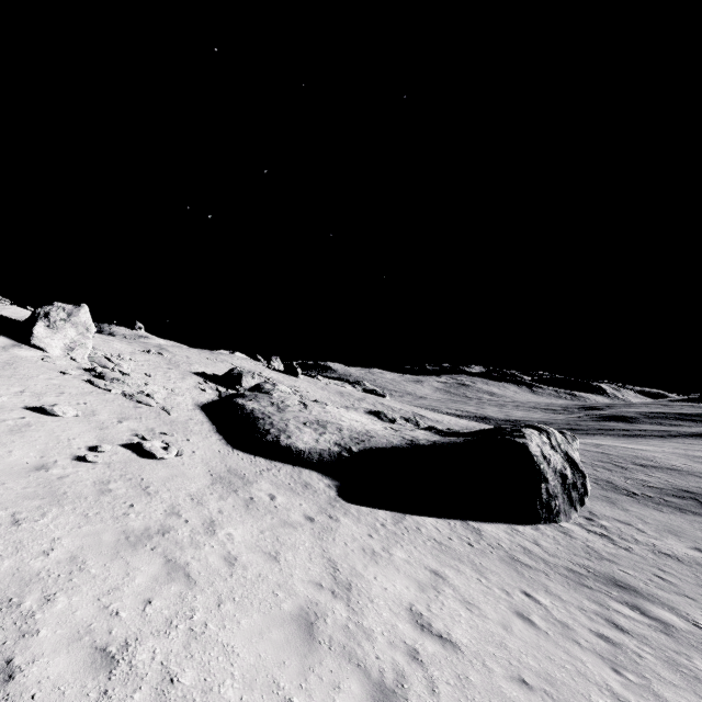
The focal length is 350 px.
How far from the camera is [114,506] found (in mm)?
8648

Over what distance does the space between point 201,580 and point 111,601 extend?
1.55 m

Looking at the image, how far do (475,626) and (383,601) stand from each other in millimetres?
2099

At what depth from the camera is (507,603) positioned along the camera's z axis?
931 centimetres

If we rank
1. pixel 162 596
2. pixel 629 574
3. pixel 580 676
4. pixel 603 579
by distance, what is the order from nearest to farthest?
pixel 162 596
pixel 580 676
pixel 603 579
pixel 629 574

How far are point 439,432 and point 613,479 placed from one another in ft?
55.2

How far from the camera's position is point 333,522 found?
11.9 m

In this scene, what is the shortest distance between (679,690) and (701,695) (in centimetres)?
42

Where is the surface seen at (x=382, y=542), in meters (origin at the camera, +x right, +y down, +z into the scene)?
(1.01, 6.19, 11.34)

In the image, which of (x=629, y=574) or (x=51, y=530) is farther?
(x=629, y=574)

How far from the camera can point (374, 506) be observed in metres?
15.3

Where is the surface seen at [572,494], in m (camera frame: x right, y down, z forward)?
(13.52, 8.76, 21.47)

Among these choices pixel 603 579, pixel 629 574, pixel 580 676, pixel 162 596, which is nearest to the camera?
pixel 162 596

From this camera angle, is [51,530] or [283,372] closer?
[51,530]

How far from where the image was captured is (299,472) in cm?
1717

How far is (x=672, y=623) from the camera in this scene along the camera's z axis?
1032 centimetres

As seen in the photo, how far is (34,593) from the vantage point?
5.37 metres

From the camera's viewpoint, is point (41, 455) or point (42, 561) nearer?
point (42, 561)

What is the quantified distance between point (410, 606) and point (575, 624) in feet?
15.6

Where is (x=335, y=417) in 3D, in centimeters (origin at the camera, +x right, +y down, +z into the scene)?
(-115, 480, 2539)

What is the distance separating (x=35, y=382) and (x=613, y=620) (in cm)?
2257

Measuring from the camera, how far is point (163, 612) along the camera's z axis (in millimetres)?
5680

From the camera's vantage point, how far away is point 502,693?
19.3 ft
